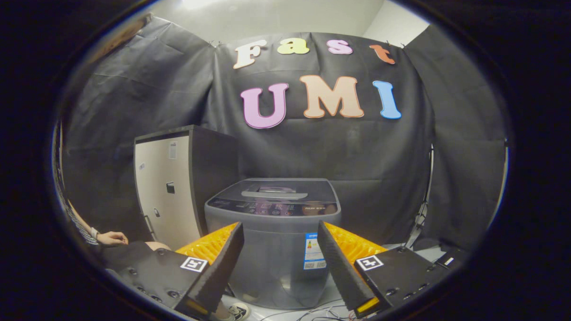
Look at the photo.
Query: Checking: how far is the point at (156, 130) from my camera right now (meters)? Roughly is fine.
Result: Looks like 0.63 meters.
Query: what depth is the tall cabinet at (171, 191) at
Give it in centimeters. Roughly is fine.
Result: Estimated at 31 centimeters.
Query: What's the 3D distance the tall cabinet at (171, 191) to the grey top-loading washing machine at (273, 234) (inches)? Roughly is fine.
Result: It's about 11 inches.
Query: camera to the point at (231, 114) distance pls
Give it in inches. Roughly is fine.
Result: I'd say 32 inches.
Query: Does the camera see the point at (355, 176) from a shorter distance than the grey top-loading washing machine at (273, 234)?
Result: No.
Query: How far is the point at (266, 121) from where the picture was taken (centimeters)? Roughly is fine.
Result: The depth is 79 centimeters.
